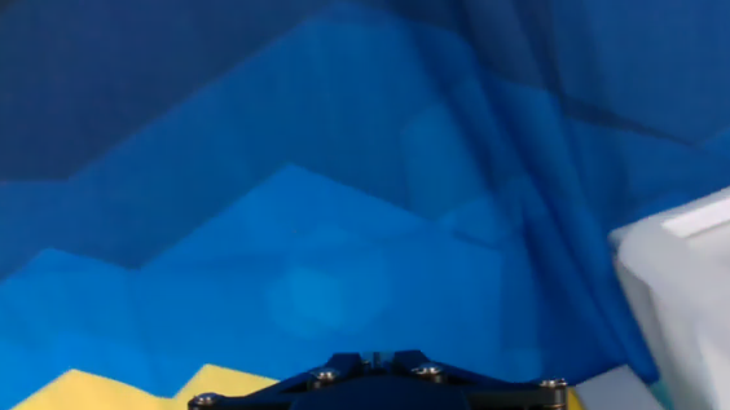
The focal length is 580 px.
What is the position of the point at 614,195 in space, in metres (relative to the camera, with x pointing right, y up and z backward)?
(0.135, 0.005, -0.313)

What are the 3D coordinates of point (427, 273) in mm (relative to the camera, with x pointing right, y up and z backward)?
(35, -39, -328)

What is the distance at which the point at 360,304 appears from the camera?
0.335 meters

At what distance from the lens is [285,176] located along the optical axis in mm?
316

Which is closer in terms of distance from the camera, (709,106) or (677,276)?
(677,276)

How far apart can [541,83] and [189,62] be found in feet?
0.580

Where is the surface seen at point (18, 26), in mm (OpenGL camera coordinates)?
(-171, 88, -295)

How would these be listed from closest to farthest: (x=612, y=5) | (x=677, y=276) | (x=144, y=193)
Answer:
(x=677, y=276), (x=612, y=5), (x=144, y=193)

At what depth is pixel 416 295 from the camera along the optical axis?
1.090 feet

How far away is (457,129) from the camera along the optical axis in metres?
0.307

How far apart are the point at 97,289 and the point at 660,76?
0.325m

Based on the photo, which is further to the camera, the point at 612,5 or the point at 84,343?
the point at 84,343

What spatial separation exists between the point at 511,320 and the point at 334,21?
191 mm

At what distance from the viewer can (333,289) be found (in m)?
0.333

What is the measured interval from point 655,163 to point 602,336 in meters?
0.101

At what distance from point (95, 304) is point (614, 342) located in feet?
0.971

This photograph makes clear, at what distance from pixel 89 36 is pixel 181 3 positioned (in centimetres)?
4.9

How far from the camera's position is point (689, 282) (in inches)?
9.94

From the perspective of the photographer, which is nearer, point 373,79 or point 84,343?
point 373,79

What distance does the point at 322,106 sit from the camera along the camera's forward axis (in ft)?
1.001

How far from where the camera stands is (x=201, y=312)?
0.339 metres

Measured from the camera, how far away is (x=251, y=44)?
11.69 inches

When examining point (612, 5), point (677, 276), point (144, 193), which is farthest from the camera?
point (144, 193)
